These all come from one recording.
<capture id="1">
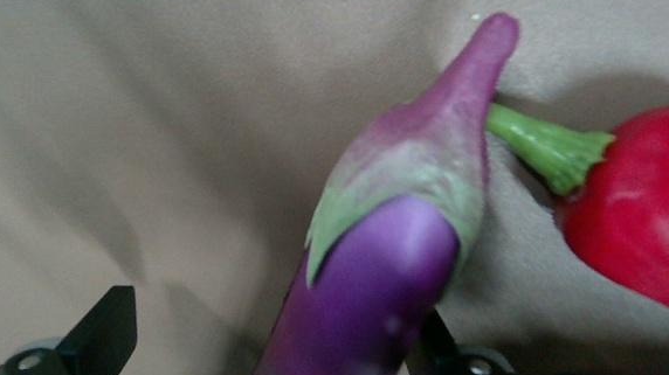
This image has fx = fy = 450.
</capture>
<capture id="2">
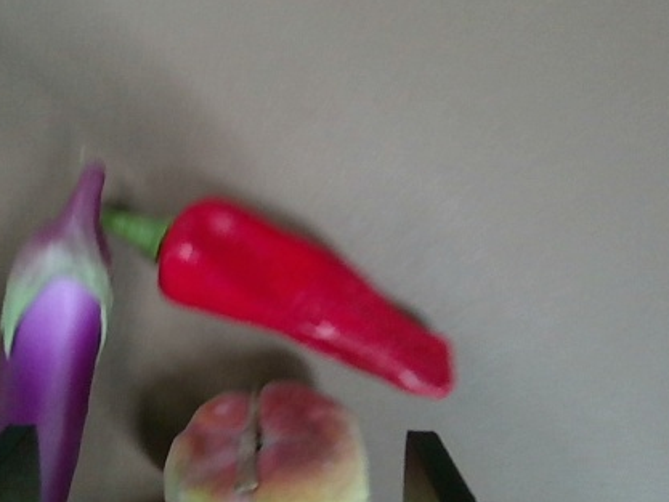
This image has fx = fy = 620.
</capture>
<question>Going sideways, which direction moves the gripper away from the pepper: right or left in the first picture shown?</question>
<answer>left</answer>
